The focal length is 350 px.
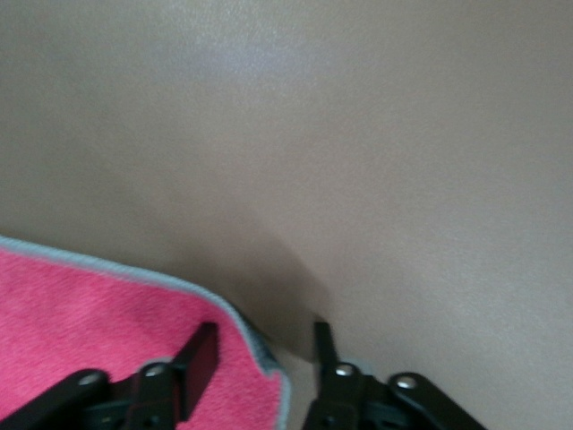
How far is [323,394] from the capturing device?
0.101m

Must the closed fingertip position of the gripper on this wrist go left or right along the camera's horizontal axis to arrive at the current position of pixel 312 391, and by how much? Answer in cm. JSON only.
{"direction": "right", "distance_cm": 2.1}

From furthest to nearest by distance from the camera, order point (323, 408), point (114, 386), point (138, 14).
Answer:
point (138, 14)
point (114, 386)
point (323, 408)

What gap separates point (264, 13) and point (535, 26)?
108 millimetres

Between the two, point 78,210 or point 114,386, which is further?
point 78,210

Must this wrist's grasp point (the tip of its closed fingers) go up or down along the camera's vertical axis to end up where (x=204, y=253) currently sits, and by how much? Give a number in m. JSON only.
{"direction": "up", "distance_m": 0.044}

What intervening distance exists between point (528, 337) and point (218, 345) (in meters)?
0.137

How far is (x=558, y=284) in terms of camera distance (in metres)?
0.150

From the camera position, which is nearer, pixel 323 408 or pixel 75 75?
pixel 323 408

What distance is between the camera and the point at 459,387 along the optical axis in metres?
0.155

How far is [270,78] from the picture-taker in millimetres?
138

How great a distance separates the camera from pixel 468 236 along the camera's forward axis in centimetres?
14.7

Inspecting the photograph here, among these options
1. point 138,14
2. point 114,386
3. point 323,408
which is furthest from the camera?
point 138,14

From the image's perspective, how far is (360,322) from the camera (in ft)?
0.493

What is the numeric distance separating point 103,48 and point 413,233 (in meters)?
0.146

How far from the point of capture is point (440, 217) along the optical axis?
0.478 feet

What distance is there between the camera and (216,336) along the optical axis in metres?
0.151

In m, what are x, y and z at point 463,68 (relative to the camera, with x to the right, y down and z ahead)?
(0.071, -0.060, 0.139)

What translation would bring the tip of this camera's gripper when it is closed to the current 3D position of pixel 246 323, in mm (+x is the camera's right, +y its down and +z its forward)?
(-7, -14, -17)

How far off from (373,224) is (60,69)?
141 mm

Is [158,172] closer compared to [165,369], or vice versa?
[165,369]

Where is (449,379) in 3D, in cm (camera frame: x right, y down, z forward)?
(7.2, 7.3, 15.4)

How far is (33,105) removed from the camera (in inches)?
5.42

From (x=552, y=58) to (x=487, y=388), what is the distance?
143 millimetres

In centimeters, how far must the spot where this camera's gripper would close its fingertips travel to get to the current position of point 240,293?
3.3

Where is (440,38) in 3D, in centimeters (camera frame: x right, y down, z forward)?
(6.1, -7.1, 13.7)

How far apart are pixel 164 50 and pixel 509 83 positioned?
140 millimetres
